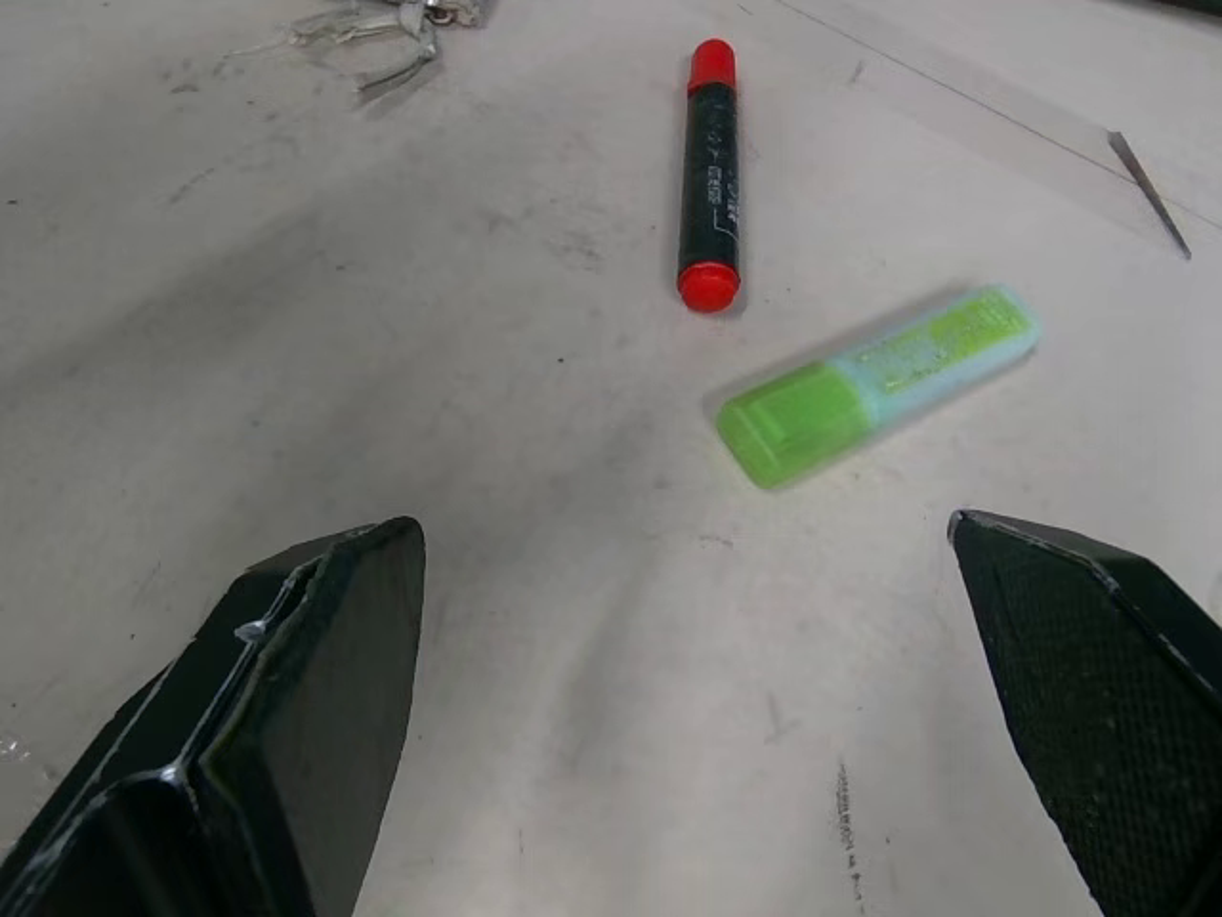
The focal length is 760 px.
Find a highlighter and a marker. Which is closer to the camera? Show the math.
Highlighter: pixel (881, 383), depth ≈ 20.5 cm
Marker: pixel (711, 170), depth ≈ 23.5 cm
Comparison: 20.5 < 23.5
Closer to the camera: highlighter
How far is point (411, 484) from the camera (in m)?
0.183
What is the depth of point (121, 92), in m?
0.241
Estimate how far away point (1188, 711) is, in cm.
6.1
